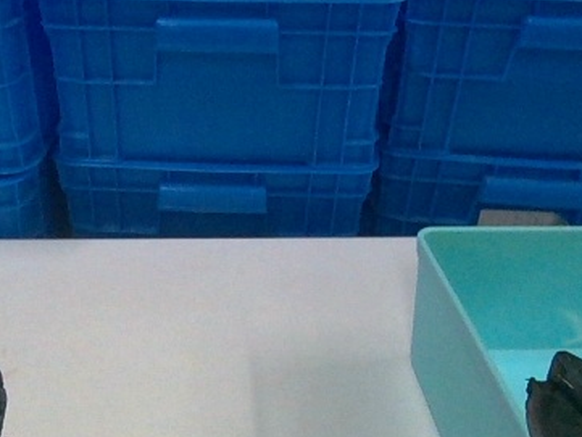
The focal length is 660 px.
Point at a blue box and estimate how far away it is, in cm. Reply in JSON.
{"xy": [116, 199], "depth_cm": 64.3}
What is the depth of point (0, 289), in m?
0.536
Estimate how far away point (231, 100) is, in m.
0.588
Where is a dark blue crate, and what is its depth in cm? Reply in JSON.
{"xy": [511, 73], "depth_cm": 60.2}
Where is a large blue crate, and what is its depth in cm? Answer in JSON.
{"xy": [249, 73], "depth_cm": 57.3}
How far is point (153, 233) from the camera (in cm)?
66.2
